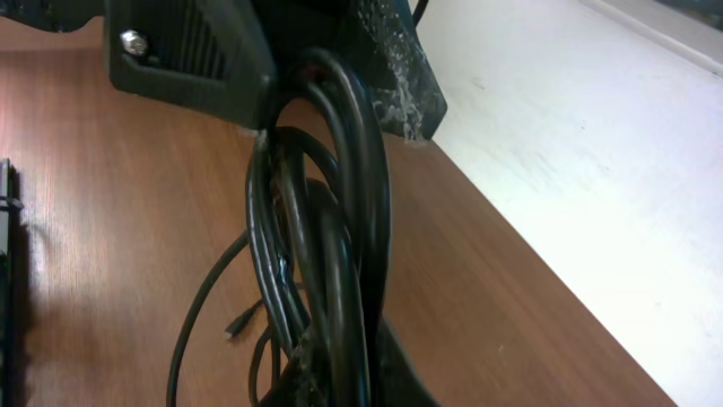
the surface at 391,170 depth (from camera): 74.0 centimetres
distance the surface at 638,217 to the surface at 463,339: 30.1 centimetres
3D dist the surface at 639,86 to the surface at 110,184: 77.6 centimetres
the surface at 463,339 z distance from camera: 52.3 centimetres
the surface at 87,293 or the surface at 110,184 in front: the surface at 87,293
the surface at 651,314 depth: 52.8 centimetres
